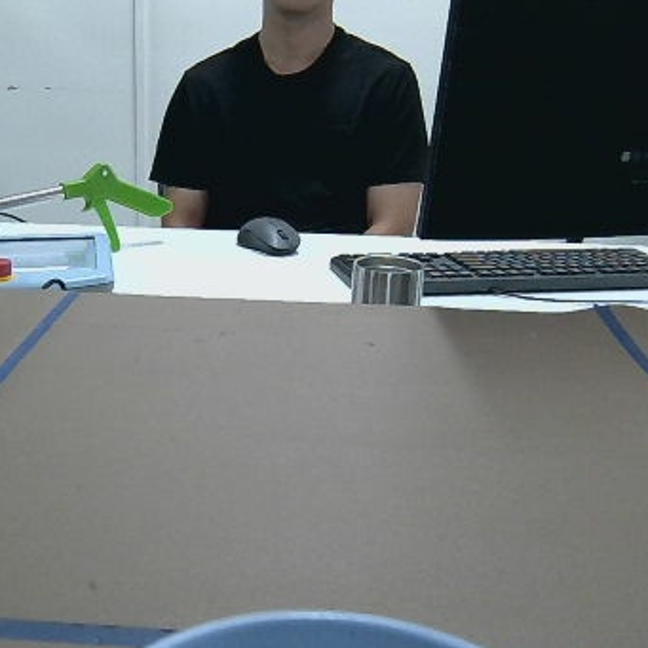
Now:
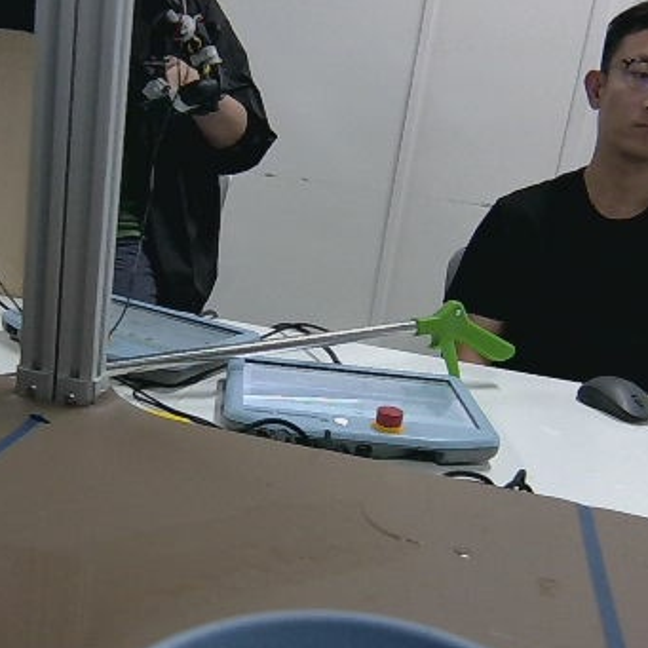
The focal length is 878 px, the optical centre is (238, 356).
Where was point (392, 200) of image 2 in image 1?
[137, 98]
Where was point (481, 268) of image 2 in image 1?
[174, 142]
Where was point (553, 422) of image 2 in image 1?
[199, 263]
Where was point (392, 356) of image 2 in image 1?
[58, 226]
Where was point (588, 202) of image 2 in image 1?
[263, 63]
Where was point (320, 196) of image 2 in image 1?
[66, 102]
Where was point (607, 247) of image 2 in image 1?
[282, 104]
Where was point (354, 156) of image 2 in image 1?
[92, 57]
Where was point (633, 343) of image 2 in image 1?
[317, 192]
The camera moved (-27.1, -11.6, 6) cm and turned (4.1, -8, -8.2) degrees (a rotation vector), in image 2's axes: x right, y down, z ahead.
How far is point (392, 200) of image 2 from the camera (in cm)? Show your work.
Same point in image 1: (137, 98)
Lens distortion: small
Without the rotation = (137, 98) rotated by (-4.1, 8, 8.2) degrees = (293, 163)
Parallax in x = 293 - 392 = -99 px
Pixels from centre = 293 - 238 = 55 px
Depth = (focal length * move right - pixels from centre * move ahead) / parallax = (878 * (-27.1) - 55 * 6) / (-99) = (-23793.8 - 330) / (-99) = -24123.8 / (-99) = 243.7 cm
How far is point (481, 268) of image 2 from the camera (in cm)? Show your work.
Same point in image 1: (174, 142)
Lens distortion: small
Without the rotation = (174, 142) rotated by (-4.1, 8, 8.2) degrees = (323, 209)
Parallax in x = 323 - 481 = -158 px
Pixels from centre = 323 - 238 = 85 px
Depth = (focal length * move right - pixels from centre * move ahead) / parallax = (878 * (-27.1) - 85 * 6) / (-158) = (-23793.8 - 510) / (-158) = -24303.8 / (-158) = 153.8 cm
